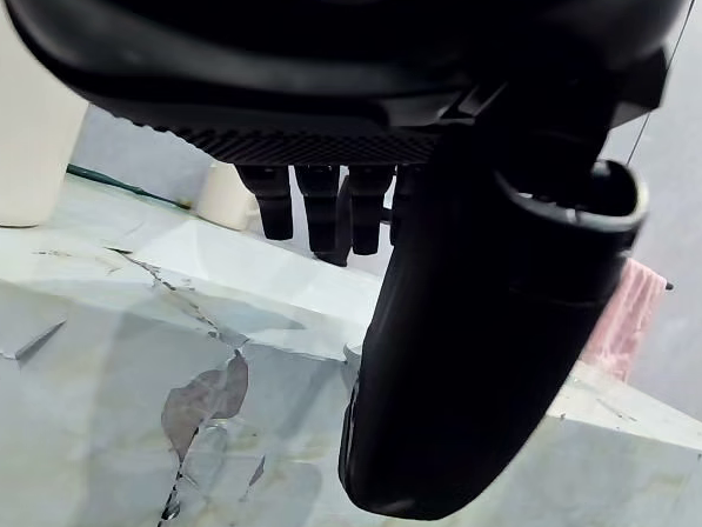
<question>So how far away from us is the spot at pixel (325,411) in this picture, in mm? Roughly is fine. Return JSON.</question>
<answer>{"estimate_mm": 172}</answer>
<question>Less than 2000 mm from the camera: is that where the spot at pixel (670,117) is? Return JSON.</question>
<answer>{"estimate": true}</answer>
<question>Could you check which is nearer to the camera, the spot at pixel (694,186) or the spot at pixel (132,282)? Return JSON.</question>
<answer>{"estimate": "spot at pixel (132,282)"}</answer>
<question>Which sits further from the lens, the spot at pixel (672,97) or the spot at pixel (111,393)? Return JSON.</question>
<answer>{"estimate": "spot at pixel (672,97)"}</answer>
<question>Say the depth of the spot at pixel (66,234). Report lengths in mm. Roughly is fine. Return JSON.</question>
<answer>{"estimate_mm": 221}</answer>
